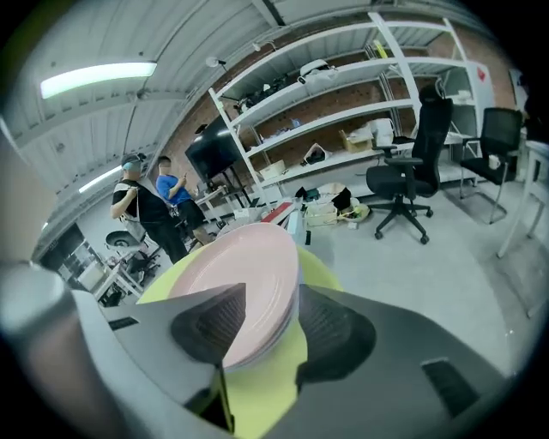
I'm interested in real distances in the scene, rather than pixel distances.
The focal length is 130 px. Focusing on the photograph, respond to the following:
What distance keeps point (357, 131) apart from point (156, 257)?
5.371 metres

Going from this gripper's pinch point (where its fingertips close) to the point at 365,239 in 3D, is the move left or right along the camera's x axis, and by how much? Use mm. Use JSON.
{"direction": "right", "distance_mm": 824}

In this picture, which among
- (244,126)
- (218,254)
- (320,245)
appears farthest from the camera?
(244,126)

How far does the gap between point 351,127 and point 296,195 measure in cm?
123.6

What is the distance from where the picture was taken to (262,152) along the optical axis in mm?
1956

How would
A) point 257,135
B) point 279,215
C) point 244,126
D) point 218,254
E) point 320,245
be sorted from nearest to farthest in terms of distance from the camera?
point 218,254 → point 279,215 → point 320,245 → point 244,126 → point 257,135

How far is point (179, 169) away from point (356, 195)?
152.49 inches

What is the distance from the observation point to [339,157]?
121.0 centimetres

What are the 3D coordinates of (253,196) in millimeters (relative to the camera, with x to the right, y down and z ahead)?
(-375, -516, 2618)

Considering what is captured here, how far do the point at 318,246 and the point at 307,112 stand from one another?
1778mm

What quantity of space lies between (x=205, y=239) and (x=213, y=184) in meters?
1.299

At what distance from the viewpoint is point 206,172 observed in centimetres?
211.3

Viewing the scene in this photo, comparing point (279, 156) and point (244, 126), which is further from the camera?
point (279, 156)

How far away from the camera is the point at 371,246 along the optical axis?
0.893 metres

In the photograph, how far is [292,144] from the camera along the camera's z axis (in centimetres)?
179.5

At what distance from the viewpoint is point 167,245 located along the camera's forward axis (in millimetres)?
1076

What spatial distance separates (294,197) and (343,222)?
27.25 inches

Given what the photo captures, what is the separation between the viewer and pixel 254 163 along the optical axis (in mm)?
2170

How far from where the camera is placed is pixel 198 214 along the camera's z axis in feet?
6.074

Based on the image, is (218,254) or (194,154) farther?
(194,154)

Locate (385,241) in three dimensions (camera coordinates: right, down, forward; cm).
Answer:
(93.2, 16.0, 85.1)

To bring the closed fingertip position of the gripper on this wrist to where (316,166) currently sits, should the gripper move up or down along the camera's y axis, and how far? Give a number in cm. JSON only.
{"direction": "up", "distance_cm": 65.6}

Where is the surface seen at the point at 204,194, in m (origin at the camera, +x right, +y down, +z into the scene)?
(-1.294, -0.534, 2.308)

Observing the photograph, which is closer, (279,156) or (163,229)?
(163,229)

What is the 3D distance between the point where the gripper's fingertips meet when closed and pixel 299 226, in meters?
0.809

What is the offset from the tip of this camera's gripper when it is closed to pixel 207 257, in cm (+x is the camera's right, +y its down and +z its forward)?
(-11.4, 1.4, 11.8)

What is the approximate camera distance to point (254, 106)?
1.100m
